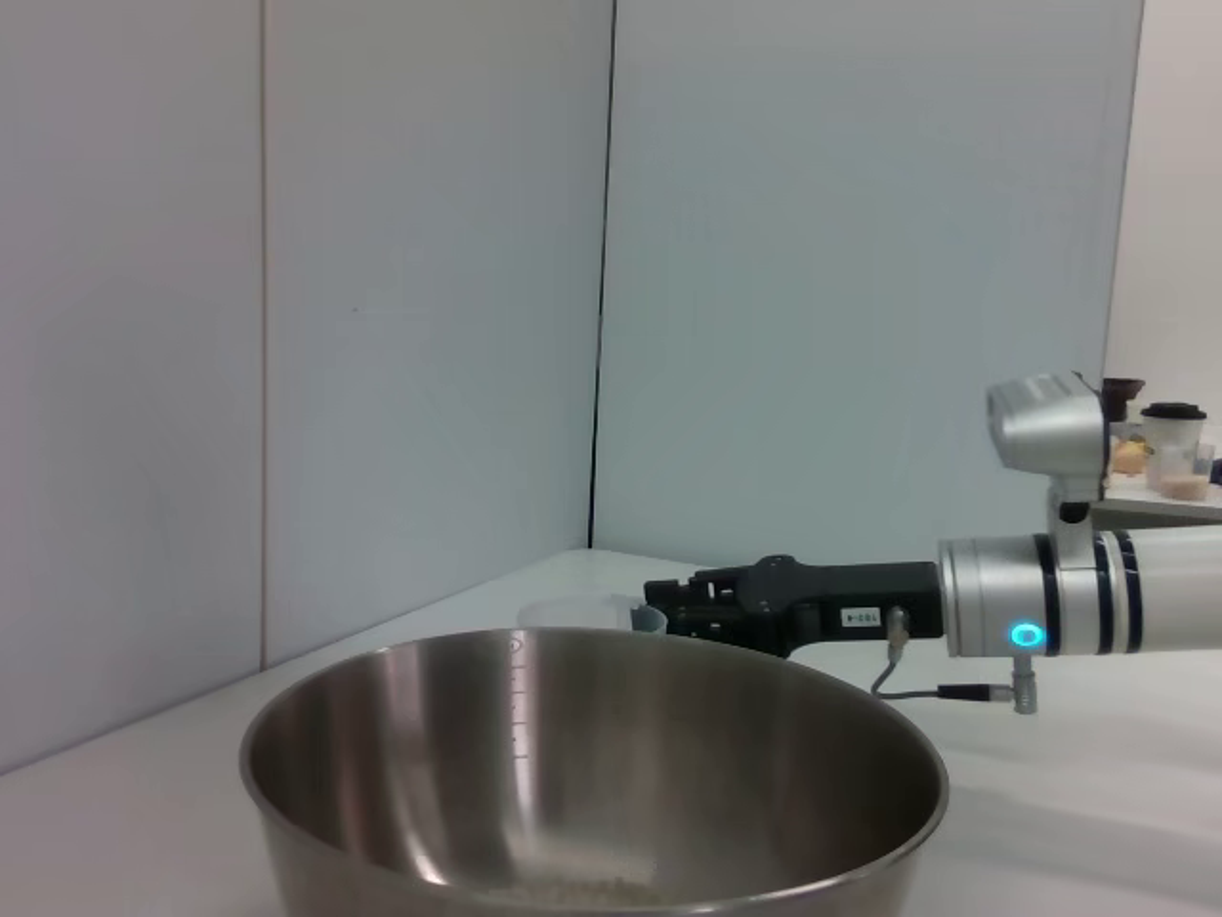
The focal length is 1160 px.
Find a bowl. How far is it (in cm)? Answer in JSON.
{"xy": [594, 767], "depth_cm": 48.1}
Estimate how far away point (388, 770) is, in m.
0.435
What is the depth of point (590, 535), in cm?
106.8
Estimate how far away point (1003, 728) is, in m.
0.645
